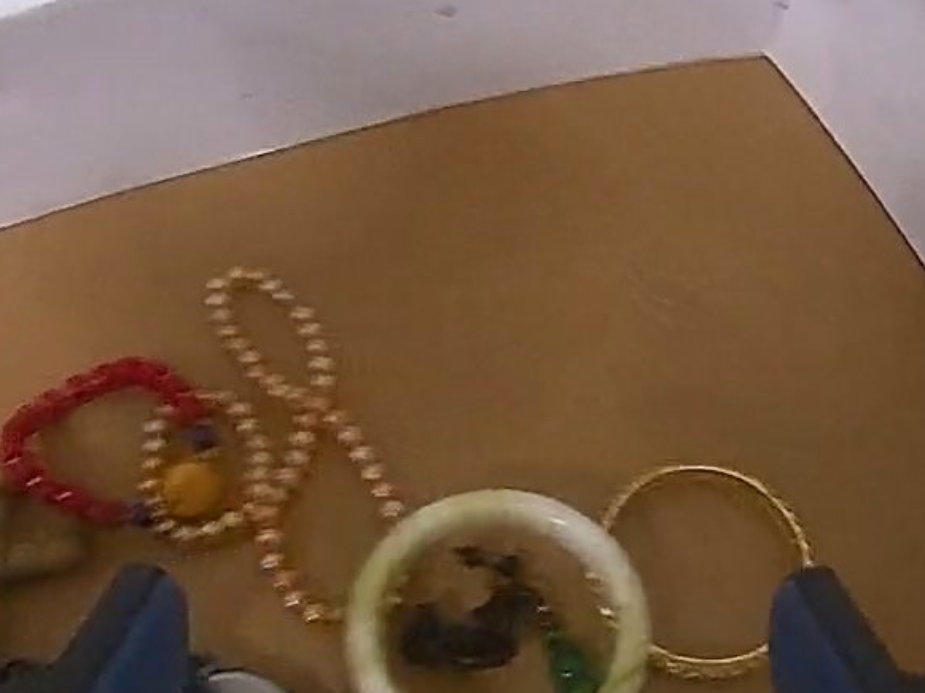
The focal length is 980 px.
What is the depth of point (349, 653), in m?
0.244
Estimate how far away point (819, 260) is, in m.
0.336
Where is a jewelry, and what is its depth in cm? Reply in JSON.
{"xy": [475, 513], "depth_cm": 26.7}
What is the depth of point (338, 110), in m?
0.365
